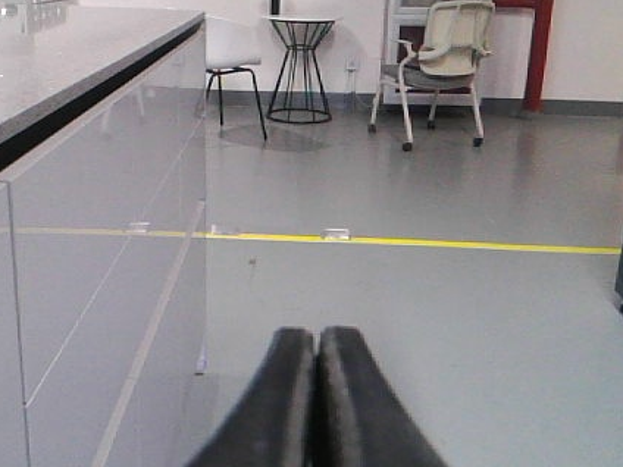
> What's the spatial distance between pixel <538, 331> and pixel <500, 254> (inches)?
about 24.6 inches
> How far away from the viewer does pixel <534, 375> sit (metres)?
about 2.087 metres
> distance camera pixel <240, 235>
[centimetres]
about 298.6 centimetres
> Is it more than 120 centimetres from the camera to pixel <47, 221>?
no
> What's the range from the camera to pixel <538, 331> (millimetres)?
about 2329 millimetres
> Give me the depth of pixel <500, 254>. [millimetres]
about 2913 millimetres
